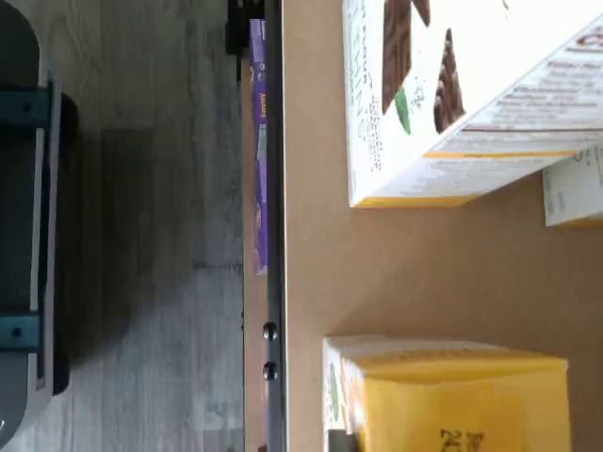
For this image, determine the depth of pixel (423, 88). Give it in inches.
approximately 6.2 in
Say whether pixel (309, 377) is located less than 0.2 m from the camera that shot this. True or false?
false
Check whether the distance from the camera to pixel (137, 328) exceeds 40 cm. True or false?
true
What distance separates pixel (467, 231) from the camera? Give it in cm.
approximately 26.7 cm
